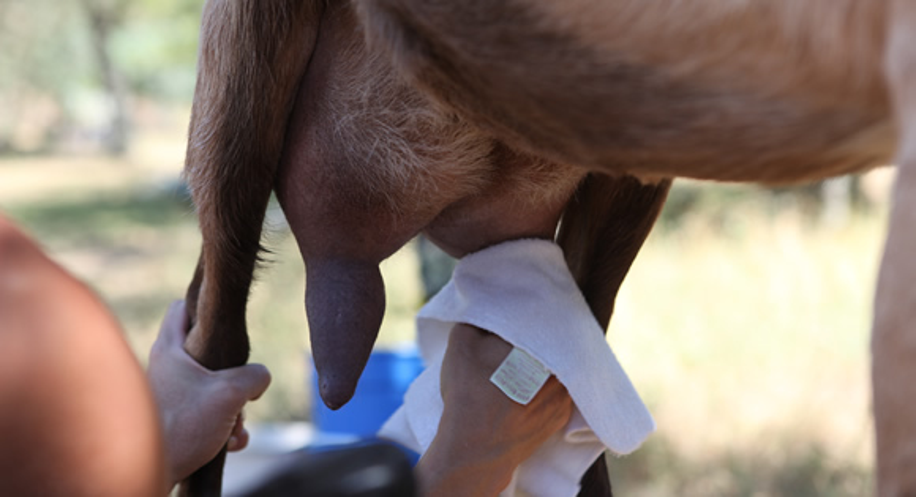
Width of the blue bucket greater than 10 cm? Yes
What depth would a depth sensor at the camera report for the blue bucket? 309 cm
